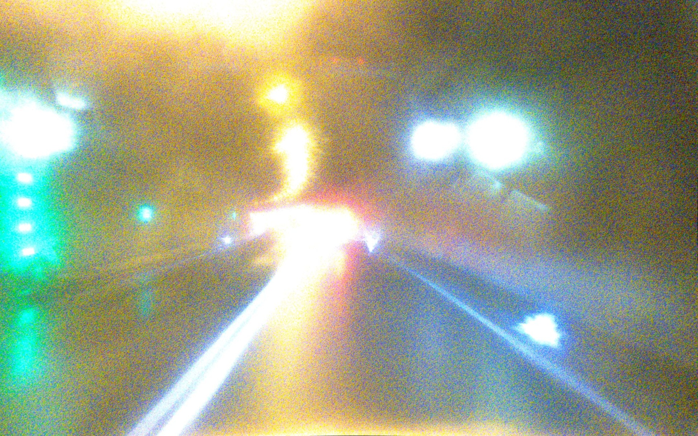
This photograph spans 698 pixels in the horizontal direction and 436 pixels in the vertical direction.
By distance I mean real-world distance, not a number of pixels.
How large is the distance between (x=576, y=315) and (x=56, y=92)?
11432mm

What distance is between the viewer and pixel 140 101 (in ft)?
57.1

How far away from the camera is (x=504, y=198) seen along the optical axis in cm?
1420

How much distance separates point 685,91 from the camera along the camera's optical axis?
6.58 m

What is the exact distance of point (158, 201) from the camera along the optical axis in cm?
2172

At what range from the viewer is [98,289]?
11.8 metres

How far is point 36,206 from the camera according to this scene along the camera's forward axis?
1284 centimetres

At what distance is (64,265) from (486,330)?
1008cm

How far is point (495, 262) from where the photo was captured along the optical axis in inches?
538

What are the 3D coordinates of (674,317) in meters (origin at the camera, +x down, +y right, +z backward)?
(1.10, 3.60, -6.59)

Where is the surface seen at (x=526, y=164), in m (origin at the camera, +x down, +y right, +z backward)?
(-0.94, 3.41, -11.63)

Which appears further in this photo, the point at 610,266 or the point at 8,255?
the point at 8,255

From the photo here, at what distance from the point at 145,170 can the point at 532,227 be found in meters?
13.6

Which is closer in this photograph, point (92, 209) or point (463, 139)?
point (92, 209)

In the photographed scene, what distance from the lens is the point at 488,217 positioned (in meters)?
14.9

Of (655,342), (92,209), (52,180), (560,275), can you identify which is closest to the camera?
(655,342)

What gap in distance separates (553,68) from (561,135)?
3.72 ft

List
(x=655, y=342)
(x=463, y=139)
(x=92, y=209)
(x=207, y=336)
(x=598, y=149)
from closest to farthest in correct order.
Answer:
(x=655, y=342) < (x=207, y=336) < (x=598, y=149) < (x=92, y=209) < (x=463, y=139)

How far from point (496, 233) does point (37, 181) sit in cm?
1050

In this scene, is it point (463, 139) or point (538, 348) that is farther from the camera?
point (463, 139)

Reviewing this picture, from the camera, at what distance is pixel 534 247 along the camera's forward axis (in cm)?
1179

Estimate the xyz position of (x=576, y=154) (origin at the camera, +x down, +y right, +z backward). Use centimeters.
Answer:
(-92, 359, -951)

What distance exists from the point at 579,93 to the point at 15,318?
9.09 meters
